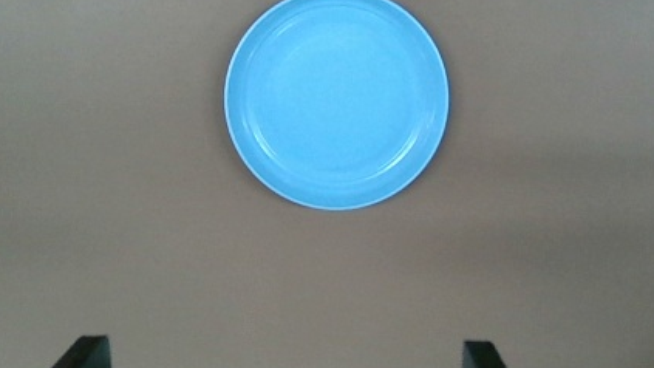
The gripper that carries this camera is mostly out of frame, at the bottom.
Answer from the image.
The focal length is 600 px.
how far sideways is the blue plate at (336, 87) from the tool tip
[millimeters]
19 mm to the right.

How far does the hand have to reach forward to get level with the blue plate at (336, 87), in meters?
0.392 m.

